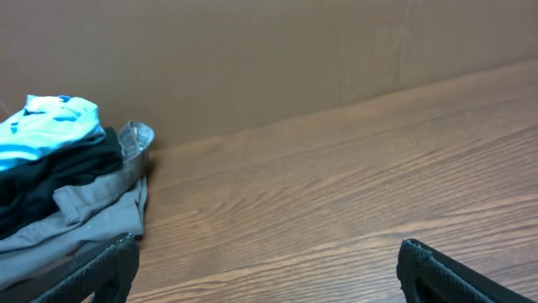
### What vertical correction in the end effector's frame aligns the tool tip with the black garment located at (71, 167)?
4.1 inches down

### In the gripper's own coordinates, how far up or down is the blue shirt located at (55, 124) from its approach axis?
2.0 inches down

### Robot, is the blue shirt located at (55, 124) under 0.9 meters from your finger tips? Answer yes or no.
yes

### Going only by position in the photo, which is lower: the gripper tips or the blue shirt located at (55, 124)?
the gripper tips

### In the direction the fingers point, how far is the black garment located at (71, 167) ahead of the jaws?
about 9.6 inches

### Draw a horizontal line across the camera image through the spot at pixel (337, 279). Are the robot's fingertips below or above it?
above

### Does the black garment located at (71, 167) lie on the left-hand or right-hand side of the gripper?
left

